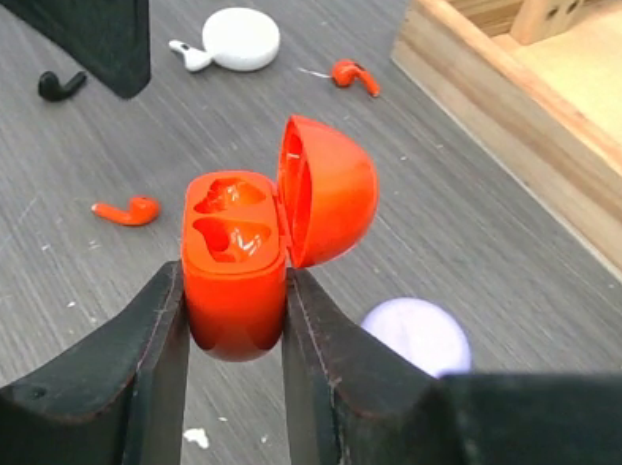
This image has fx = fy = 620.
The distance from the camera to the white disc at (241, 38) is 0.388 meters.
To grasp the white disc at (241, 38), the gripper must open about 0.048 meters.
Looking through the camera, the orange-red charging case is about 0.129 meters away.
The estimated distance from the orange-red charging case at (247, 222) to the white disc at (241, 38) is 0.281 meters.
